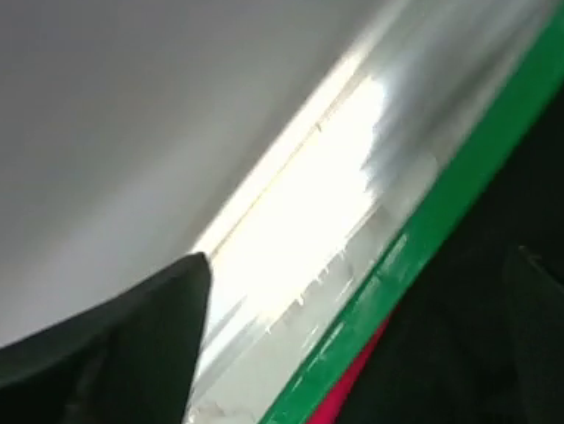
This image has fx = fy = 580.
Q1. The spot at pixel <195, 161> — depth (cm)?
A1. about 24.2 centimeters

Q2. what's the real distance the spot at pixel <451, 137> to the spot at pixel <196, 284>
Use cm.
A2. about 11.6 centimeters

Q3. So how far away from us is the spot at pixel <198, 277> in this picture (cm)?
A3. about 13.9 centimeters

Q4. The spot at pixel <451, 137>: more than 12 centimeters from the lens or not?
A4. yes

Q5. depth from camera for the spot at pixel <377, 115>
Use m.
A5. about 0.216 meters

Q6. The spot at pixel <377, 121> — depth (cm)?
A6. about 21.7 centimeters

